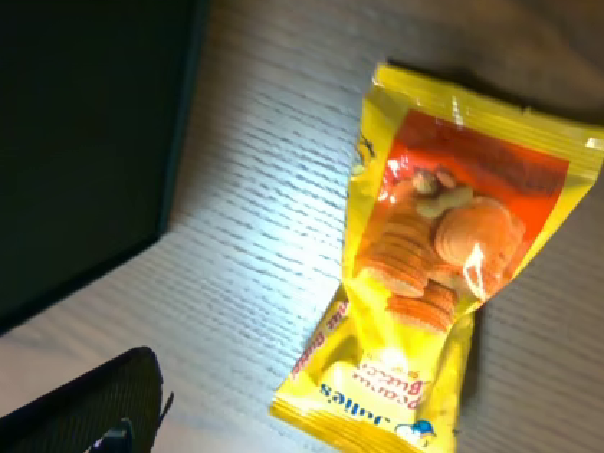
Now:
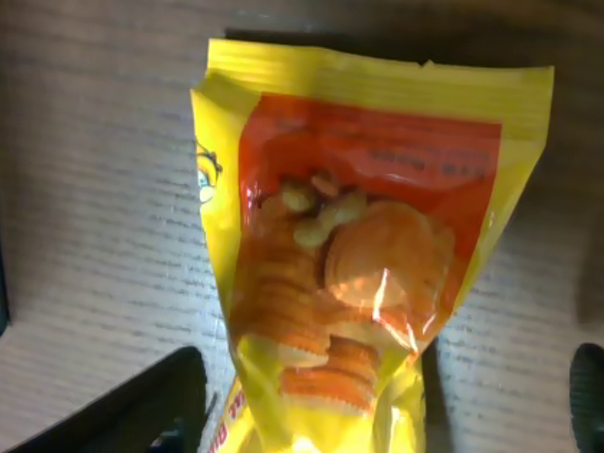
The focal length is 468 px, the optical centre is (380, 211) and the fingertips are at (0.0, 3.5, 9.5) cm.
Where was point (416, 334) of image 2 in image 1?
[484, 288]
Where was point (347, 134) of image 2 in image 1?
[466, 148]
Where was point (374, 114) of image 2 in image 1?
[486, 138]
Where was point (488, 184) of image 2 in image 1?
[554, 199]
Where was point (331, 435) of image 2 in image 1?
[415, 344]
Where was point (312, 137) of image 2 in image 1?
[442, 146]
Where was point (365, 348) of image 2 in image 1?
[450, 291]
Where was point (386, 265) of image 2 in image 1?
[477, 239]
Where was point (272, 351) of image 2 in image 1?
[386, 282]
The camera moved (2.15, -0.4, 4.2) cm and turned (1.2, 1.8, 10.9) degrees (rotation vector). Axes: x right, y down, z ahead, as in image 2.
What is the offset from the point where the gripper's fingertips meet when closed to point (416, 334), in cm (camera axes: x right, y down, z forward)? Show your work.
Same point in image 1: (484, 288)
Lens distortion: small
Without the rotation = (484, 288) rotated by (-1.2, -1.8, -10.9) degrees = (483, 278)
Disparity in x = 483 - 416 = 67 px
Pixels from centre = 483 - 380 = 103 px
Depth = (focal length * move right - pixels from centre * move ahead) / disparity = (468 * 2.15 - 103 * 4.2) / 67 = (1006.2 - 432.6) / 67 = 573.6 / 67 = 8.6 cm
Right of the camera = (x - centre x) * depth / focal length = (416 - 380) * 8.6 / 468 = 0.7 cm
Down from the camera = (y - centre y) * depth / focal length = (334 - 211) * 8.6 / 468 = 2.3 cm
Offset = (right, down, depth) - fingertips = (0.7, 2.3, 8.6) - (0.0, 3.5, 9.5) = (0.7, -1.2, -0.9) cm
Between the fingers? maybe
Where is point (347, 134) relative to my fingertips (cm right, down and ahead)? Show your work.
Same point in image 1: (466, 148)
Lens distortion: small
Without the rotation = (466, 148) rotated by (-1.2, -1.8, -10.9) degrees = (438, 145)
Disparity in x = 438 - 347 = 91 px
Pixels from centre = 438 - 380 = 58 px
Depth = (focal length * move right - pixels from centre * move ahead) / disparity = (468 * 2.15 - 58 * 4.2) / 91 = (1006.2 - 243.6) / 91 = 762.6 / 91 = 8.4 cm
Right of the camera = (x - centre x) * depth / focal length = (347 - 380) * 8.4 / 468 = -0.6 cm
Down from the camera = (y - centre y) * depth / focal length = (134 - 211) * 8.4 / 468 = -1.4 cm
Offset = (right, down, depth) - fingertips = (-0.6, -1.4, 8.4) - (0.0, 3.5, 9.5) = (-0.6, -4.9, -1.1) cm
Between the fingers? no
